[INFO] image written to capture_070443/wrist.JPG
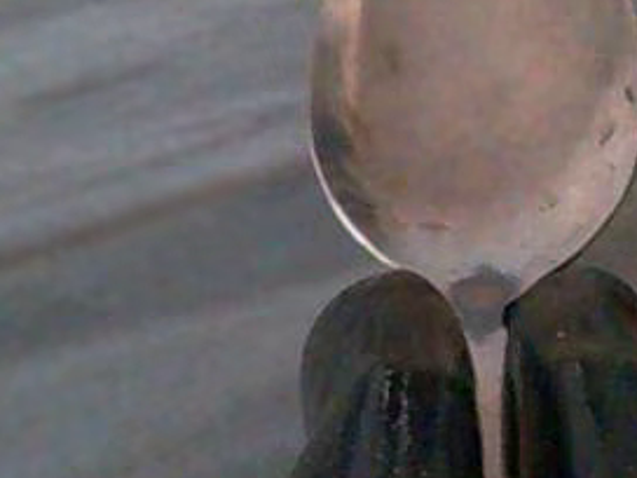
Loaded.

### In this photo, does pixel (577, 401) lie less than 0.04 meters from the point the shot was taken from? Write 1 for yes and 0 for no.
0

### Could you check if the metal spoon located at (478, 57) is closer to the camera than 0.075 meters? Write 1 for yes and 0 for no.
0

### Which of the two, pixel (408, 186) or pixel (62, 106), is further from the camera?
Pixel (62, 106).

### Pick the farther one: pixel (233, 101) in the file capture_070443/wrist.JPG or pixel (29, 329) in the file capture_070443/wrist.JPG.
Pixel (233, 101) in the file capture_070443/wrist.JPG.

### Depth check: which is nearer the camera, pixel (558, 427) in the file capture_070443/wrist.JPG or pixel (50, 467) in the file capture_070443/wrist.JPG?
Pixel (558, 427) in the file capture_070443/wrist.JPG.

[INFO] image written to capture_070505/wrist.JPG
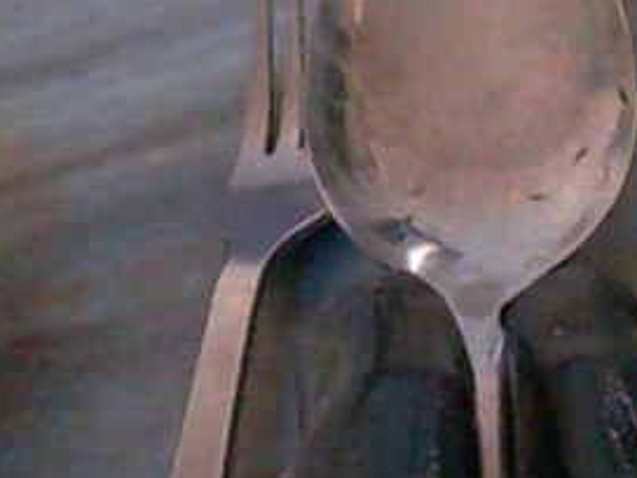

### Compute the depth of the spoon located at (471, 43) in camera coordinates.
Roughly 0.117 meters.

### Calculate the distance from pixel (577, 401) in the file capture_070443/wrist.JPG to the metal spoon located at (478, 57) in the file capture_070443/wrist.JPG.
Roughly 0.060 meters.

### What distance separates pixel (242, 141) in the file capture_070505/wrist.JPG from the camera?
Roughly 0.143 meters.

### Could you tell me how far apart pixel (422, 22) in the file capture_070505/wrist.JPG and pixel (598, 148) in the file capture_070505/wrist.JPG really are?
Roughly 0.027 meters.

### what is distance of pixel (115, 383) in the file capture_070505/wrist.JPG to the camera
Roughly 0.122 meters.

